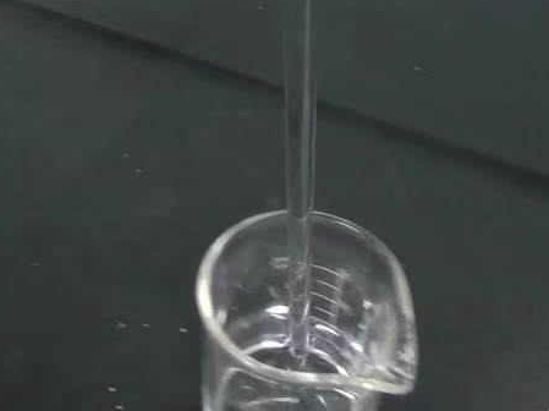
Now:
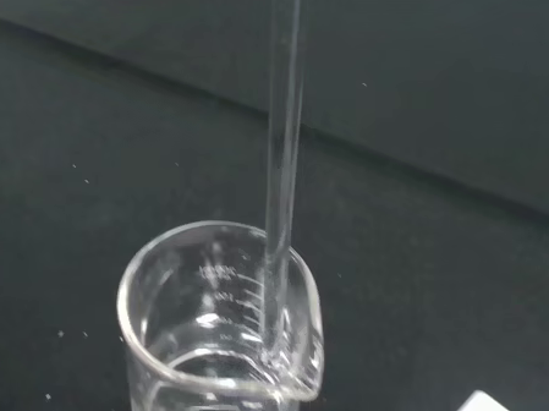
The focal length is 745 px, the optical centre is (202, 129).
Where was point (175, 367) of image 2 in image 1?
[250, 356]
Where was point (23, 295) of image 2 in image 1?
[83, 285]
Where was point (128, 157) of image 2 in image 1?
[179, 145]
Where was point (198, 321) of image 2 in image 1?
[268, 312]
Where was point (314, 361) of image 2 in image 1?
[405, 354]
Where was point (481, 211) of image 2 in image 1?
[544, 198]
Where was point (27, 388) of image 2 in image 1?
[92, 379]
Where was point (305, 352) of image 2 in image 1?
[393, 345]
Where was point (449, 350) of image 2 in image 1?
[520, 340]
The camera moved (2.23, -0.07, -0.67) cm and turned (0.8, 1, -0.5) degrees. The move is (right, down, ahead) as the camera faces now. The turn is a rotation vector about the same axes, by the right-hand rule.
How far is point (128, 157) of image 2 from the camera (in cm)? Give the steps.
In image 1: (179, 145)
Lens distortion: small
Corrected for the turn = (179, 145) rotated by (-0.8, -1, 0.5) degrees = (166, 155)
Shift in x = 166 - 128 = 38 px
Pixels from centre = 166 - 202 = -36 px
Depth = (focal length * move right - pixels from centre * move ahead) / shift = (745 * 2.23 - (-36) * (-0.67)) / 38 = (1661.35 - 24.12) / 38 = 1637.23 / 38 = 43.1 cm
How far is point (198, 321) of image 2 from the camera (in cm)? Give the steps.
In image 1: (268, 312)
Lens distortion: small
Corrected for the turn = (268, 312) rotated by (-0.8, -1, 0.5) degrees = (253, 323)
Shift in x = 253 - 198 = 55 px
Pixels from centre = 253 - 202 = 51 px
Depth = (focal length * move right - pixels from centre * move ahead) / shift = (745 * 2.23 - 51 * (-0.67)) / 55 = (1661.35 - (-34.17)) / 55 = 1695.52 / 55 = 30.8 cm
